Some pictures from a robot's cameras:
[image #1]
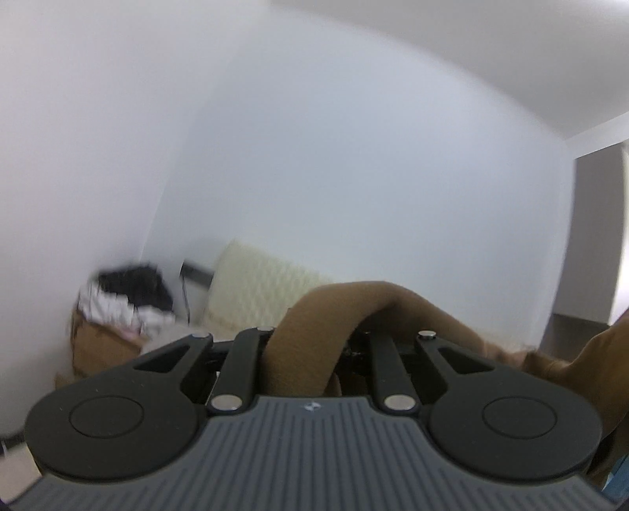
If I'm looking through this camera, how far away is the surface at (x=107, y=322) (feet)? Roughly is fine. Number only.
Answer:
3
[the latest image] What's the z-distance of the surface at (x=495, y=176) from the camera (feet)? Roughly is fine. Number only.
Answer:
5
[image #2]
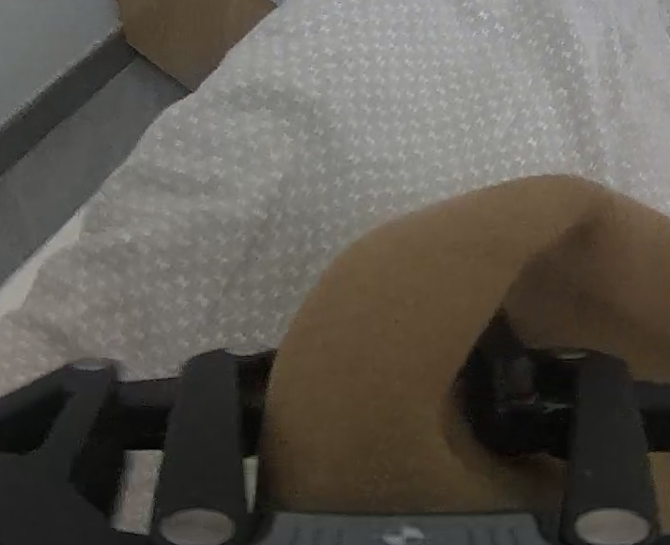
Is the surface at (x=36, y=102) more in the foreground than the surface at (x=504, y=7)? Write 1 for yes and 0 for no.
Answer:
0
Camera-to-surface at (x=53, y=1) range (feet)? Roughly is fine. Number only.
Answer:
3
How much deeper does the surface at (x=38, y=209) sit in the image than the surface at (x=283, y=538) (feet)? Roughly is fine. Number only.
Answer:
3
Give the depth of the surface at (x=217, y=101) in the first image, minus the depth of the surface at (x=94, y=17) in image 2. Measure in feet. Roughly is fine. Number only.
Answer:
2
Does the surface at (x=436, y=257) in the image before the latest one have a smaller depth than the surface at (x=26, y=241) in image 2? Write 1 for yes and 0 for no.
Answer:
0
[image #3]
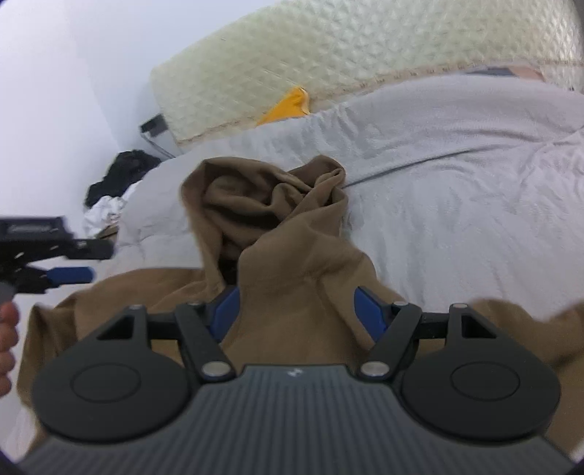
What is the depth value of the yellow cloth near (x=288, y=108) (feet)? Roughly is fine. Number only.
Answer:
3
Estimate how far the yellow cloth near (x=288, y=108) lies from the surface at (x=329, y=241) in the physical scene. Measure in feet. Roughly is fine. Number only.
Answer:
2
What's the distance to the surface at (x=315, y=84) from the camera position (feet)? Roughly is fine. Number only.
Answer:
3
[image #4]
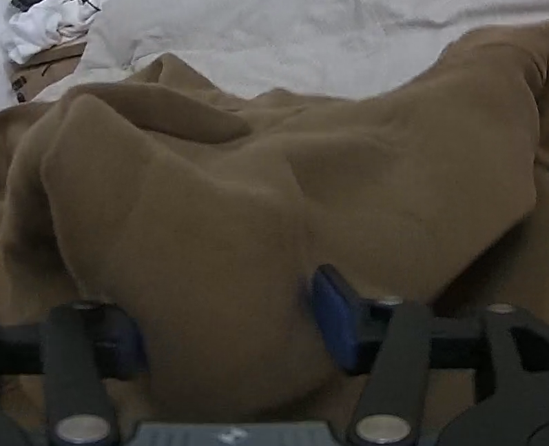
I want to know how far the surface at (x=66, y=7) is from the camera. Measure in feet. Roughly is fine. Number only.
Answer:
4
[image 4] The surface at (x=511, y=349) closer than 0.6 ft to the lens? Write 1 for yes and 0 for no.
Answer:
1
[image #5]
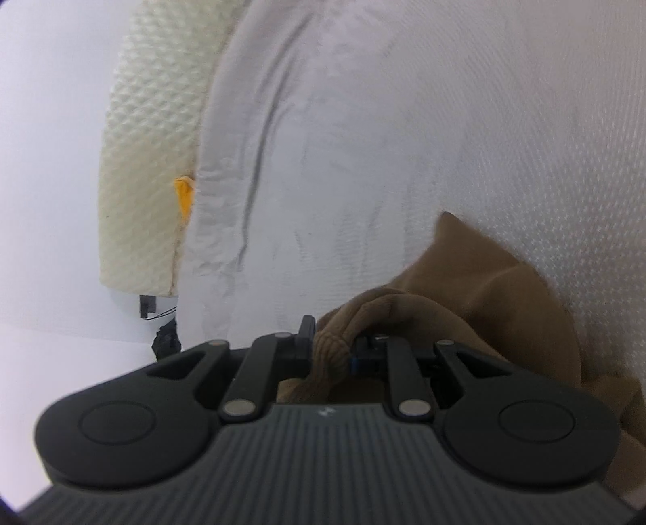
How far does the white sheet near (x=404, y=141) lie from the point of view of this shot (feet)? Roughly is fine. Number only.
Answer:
1
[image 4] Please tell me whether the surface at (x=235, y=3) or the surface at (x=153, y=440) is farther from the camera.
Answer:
surface at (x=235, y=3)
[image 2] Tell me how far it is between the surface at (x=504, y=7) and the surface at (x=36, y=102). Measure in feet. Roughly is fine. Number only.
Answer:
3
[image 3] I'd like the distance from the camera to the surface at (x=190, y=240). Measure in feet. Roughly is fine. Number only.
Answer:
2
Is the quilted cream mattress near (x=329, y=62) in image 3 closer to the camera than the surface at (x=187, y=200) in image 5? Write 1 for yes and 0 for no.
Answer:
1
